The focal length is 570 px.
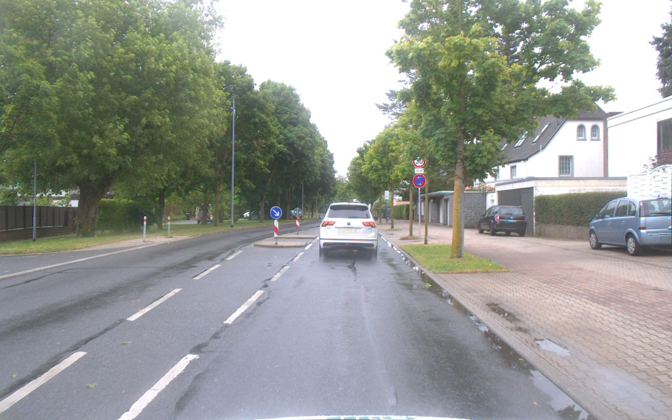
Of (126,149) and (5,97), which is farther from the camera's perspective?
(126,149)

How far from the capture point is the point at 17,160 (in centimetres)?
2581

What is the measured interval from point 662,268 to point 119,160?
23.0 m

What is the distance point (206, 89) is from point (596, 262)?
21.7 m

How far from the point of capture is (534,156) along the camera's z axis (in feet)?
153

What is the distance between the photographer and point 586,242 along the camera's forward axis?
67.1 feet

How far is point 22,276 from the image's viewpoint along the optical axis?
11.5 m

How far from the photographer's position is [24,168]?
1147 inches

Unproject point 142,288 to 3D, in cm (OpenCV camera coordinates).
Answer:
(-353, 139, 1005)

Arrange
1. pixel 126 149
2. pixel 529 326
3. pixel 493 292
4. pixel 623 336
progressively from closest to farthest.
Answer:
pixel 623 336 < pixel 529 326 < pixel 493 292 < pixel 126 149

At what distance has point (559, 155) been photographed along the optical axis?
47408 millimetres

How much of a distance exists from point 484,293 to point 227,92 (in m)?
32.3

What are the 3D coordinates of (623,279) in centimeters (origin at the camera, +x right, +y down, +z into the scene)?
(552, 135, 1106)

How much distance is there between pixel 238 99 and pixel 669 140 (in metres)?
26.2

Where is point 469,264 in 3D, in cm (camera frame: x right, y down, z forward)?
(312, 134, 1373)

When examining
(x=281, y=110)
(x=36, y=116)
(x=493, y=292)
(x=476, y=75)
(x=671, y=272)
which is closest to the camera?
(x=493, y=292)

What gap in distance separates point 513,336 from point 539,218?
79.1 feet

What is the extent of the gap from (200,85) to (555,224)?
19055mm

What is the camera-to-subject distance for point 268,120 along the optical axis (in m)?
40.1

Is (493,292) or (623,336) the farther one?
(493,292)

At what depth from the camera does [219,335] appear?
6.73 meters

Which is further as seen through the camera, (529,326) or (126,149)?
(126,149)

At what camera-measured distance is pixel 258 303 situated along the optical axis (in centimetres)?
900
